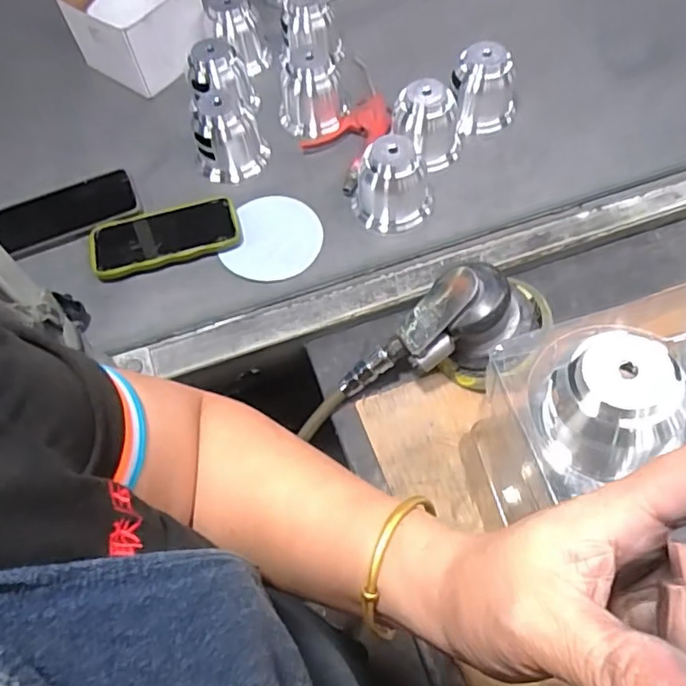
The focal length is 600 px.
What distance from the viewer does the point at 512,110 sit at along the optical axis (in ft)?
2.435

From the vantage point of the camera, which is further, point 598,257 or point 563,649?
point 598,257

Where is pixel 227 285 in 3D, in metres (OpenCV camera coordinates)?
(-0.129, -0.064, 0.666)

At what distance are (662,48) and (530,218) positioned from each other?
0.348 m

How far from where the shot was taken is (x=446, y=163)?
73.0 centimetres

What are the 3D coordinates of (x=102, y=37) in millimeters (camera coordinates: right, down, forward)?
(-318, -405, 789)

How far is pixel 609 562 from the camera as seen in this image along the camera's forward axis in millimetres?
182

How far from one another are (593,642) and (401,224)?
567 mm

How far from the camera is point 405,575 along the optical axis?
0.229 metres

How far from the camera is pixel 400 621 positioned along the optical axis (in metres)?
0.232

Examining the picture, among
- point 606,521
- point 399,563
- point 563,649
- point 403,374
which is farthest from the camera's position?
point 403,374

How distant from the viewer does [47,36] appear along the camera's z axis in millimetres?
1084

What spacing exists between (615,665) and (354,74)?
2.775 ft

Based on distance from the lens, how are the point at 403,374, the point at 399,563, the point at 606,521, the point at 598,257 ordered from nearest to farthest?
the point at 606,521, the point at 399,563, the point at 403,374, the point at 598,257

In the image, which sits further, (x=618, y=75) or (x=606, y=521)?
(x=618, y=75)

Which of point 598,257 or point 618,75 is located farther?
point 618,75

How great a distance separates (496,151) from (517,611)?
671 millimetres

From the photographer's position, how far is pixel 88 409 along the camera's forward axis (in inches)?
9.49

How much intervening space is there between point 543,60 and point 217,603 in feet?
2.638

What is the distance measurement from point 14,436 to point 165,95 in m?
0.751

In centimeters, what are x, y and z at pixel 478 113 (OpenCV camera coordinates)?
(16.8, -28.5, 73.8)

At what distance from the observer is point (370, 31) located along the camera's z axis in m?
0.904

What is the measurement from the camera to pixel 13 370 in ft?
0.745
